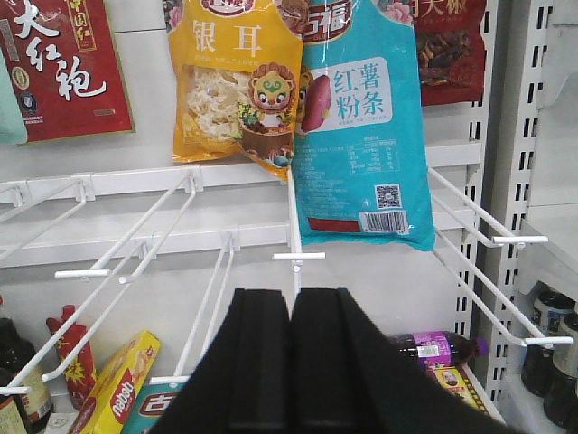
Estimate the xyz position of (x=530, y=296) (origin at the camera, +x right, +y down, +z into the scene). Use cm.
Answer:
(39.7, 15.0, 73.8)

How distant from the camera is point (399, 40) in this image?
466 millimetres

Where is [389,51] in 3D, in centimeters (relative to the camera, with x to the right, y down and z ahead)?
(10.6, -16.3, 47.3)

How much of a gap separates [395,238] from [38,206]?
50.2 centimetres

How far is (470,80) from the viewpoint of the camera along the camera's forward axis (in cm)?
56.5

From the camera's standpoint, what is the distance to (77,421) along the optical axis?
24.35 inches

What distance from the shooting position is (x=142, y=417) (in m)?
0.647

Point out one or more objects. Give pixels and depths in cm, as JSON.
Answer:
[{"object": "yellow box", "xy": [114, 389], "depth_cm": 61.7}, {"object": "purple-labelled bottle", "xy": [433, 345], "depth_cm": 72.5}]

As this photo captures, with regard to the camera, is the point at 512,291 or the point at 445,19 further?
the point at 512,291

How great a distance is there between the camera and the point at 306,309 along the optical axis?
4.27 inches

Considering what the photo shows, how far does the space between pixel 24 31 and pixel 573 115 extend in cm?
73.0

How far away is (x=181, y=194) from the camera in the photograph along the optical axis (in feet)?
2.119

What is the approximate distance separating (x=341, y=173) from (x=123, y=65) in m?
0.320

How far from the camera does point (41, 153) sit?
2.020 feet

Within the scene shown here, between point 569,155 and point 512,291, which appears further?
point 512,291

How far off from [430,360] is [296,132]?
0.440 meters

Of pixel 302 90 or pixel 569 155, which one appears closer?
pixel 302 90

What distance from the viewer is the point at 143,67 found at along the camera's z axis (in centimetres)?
58.5
